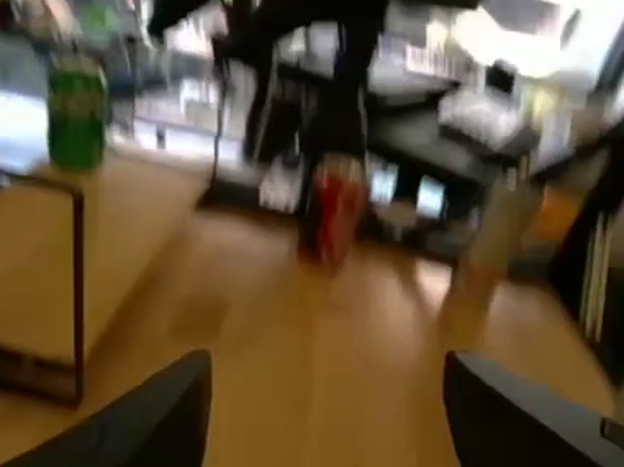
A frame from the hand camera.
Prompt: Is less or more of the green can located at (77, 104) found on the photo's right half than on its left half?
Response: less

Prompt: With x growing to the right, is centre_x minus the green can located at (77, 104)'s x greater than zero?
Response: yes

